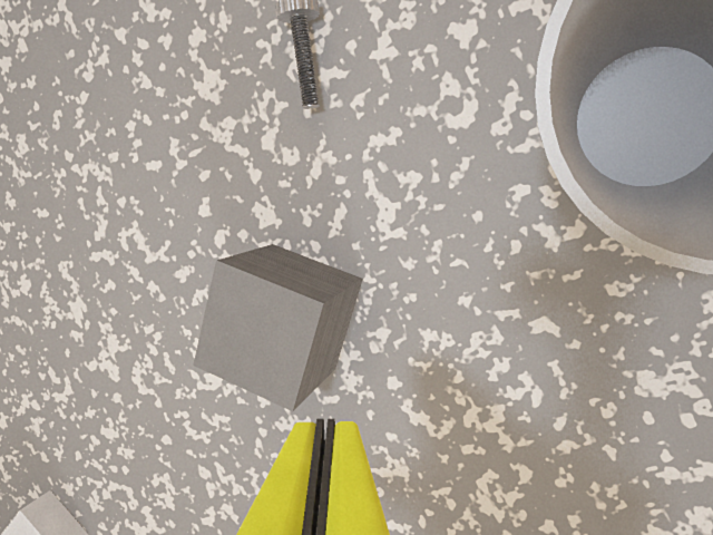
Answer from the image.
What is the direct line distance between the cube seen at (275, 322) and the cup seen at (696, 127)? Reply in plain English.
Going straight from the cube seen at (275, 322) to the cup seen at (696, 127) covers 18.0cm.

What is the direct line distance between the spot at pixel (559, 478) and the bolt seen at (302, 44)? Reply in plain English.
Going straight from the spot at pixel (559, 478) to the bolt seen at (302, 44) covers 22.9cm.

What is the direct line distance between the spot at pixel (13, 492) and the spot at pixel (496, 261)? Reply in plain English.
Going straight from the spot at pixel (13, 492) to the spot at pixel (496, 261) covers 36.5cm.

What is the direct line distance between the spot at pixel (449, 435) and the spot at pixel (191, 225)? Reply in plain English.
Going straight from the spot at pixel (449, 435) to the spot at pixel (191, 225) covers 17.2cm.

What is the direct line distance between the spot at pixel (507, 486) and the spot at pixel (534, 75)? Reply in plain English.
Going straight from the spot at pixel (507, 486) to the spot at pixel (534, 75) covers 18.8cm.

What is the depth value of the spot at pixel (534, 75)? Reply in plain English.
Seen from the camera, the spot at pixel (534, 75) lies at a depth of 21.7cm.

